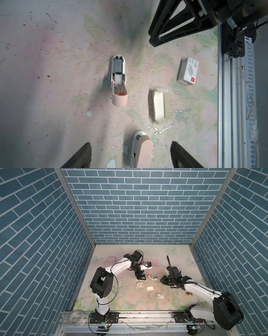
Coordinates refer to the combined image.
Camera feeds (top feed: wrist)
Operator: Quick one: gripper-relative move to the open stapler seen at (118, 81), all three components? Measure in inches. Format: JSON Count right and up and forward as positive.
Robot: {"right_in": -0.8, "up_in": 0.9, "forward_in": 4.2}
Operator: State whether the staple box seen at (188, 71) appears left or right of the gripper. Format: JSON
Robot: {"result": "right"}
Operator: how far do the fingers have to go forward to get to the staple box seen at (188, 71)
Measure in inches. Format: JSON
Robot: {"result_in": 5.9}
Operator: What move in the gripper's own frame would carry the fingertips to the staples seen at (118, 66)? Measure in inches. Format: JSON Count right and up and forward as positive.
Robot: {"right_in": -0.8, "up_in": 1.8, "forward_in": 4.9}
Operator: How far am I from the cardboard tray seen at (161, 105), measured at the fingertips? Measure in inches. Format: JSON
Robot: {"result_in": 5.3}
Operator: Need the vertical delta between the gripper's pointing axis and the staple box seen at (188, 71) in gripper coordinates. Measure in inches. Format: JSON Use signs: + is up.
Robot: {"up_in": 1.2}
